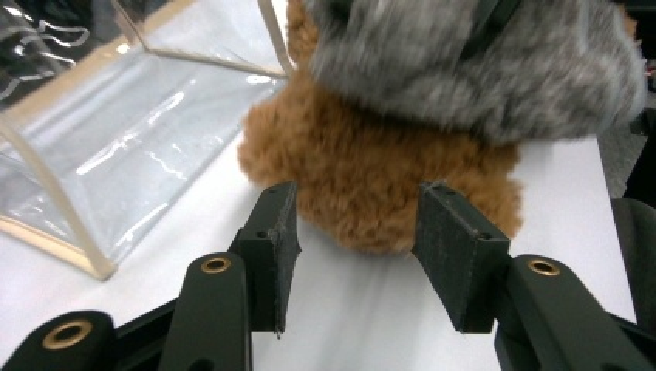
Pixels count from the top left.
does the camera sit more than 20cm from the grey cloth located at (478, 70)
nope

Find the distance between the grey cloth located at (478, 70) and the point at (42, 313).
approximately 27.4cm

Which of these two is further from the camera: the point at (90, 158), the point at (87, 62)?
the point at (87, 62)

Can you see whether the point at (536, 76) or the point at (624, 337) is farther from the camera?
the point at (536, 76)

Camera-to-point at (42, 313) range?
approximately 20.5cm

If you stretched a string from the point at (536, 76) straight to the point at (562, 25), how long would it be?
approximately 2.0cm

